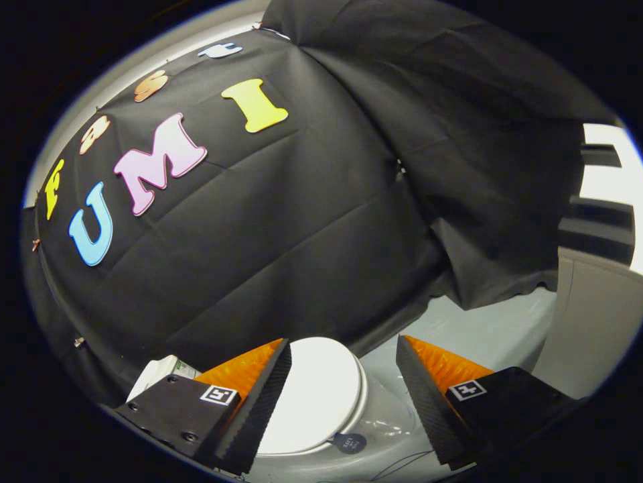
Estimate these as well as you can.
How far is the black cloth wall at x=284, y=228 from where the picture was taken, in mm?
695 millimeters
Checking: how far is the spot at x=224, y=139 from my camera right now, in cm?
62.2 centimeters
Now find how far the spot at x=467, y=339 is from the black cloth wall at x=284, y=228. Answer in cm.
66.5 centimeters
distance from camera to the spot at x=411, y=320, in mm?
694 millimeters
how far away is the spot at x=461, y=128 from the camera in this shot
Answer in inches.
17.7 inches
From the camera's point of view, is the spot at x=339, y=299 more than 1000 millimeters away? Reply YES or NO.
NO
